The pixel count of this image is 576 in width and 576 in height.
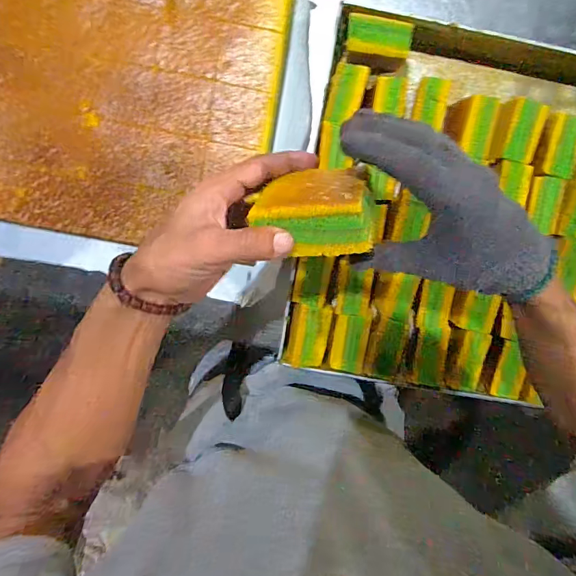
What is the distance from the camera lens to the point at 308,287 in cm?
48.4

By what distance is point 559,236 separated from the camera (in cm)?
43.4

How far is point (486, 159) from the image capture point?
0.434m

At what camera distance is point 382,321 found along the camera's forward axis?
1.603 ft

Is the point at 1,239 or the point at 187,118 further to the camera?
the point at 1,239

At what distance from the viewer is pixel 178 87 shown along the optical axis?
1.591 ft

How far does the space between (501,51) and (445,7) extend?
0.317 feet

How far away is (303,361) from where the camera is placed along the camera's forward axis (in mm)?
505

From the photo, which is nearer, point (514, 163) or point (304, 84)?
point (514, 163)

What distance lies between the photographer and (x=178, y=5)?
46.8cm

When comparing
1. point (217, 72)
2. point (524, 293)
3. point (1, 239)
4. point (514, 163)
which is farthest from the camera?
point (1, 239)

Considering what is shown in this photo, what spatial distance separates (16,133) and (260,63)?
0.309 metres

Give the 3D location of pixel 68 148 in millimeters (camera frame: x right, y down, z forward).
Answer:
(-261, -175, 514)

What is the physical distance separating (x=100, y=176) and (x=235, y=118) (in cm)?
18.4

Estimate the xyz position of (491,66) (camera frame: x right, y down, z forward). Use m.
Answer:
(0.284, -0.308, 0.479)

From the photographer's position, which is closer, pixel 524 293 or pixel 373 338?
pixel 524 293

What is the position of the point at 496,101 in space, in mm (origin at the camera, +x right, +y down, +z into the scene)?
(249, -221, 412)

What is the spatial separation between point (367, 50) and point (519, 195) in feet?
0.821

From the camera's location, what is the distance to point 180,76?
0.483 m

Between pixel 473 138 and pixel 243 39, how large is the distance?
306 mm

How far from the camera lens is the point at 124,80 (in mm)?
491

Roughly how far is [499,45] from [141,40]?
0.458 metres

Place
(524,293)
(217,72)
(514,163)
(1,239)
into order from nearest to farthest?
(524,293), (514,163), (217,72), (1,239)
